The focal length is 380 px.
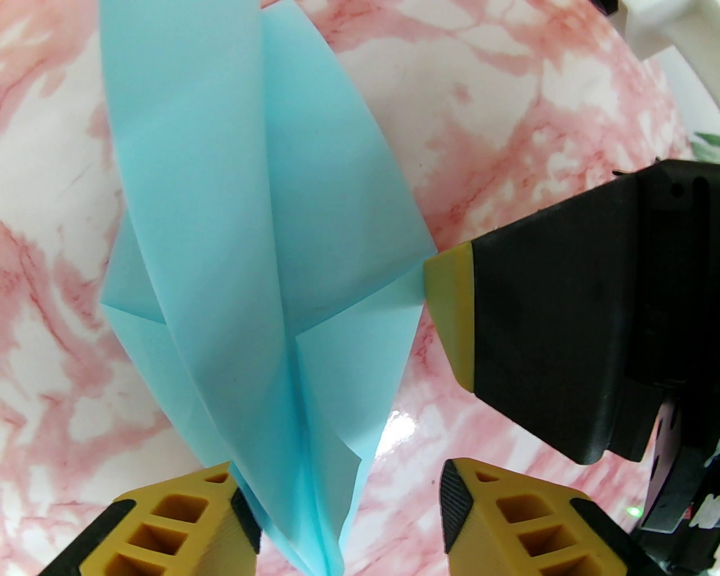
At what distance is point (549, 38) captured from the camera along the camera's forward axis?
153 mm

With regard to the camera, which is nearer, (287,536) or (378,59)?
(287,536)

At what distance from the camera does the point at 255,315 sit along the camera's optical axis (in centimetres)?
9.7

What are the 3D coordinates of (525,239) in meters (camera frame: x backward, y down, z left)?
(-0.064, -0.009, -0.033)

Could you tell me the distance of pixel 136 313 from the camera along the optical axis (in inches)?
3.54

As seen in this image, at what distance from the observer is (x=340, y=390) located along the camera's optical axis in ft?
0.362

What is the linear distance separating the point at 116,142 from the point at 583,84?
0.232 m

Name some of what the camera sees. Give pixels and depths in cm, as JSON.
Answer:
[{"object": "paper", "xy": [252, 252], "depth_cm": 9.7}]

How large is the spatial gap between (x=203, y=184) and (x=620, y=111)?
10.18 inches

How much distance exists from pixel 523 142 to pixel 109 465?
194 mm

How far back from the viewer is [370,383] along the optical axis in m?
0.114

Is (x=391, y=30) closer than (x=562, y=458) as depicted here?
Yes

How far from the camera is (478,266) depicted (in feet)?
0.246

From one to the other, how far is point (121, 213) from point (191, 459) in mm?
73

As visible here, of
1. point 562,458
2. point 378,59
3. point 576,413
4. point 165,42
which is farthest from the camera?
point 562,458

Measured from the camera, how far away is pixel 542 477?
157 millimetres

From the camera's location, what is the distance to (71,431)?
0.082 metres

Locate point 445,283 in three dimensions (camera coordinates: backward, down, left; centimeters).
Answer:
(-8.8, -0.2, -2.3)
